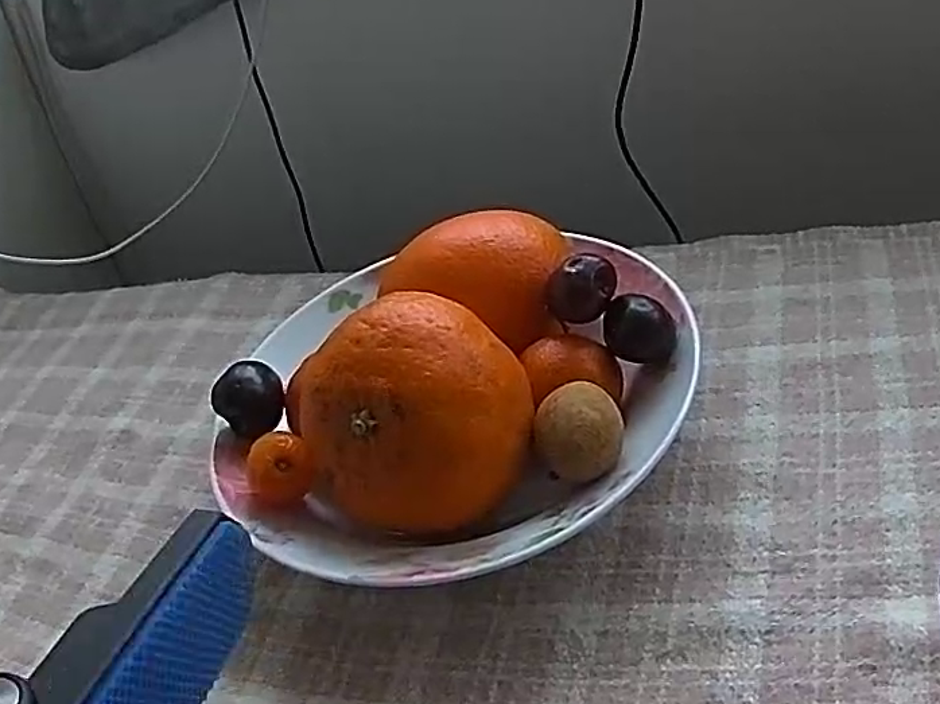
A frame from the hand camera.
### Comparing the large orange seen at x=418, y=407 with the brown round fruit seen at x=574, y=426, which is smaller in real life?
the brown round fruit

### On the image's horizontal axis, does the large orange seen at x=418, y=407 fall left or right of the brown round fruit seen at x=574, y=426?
left

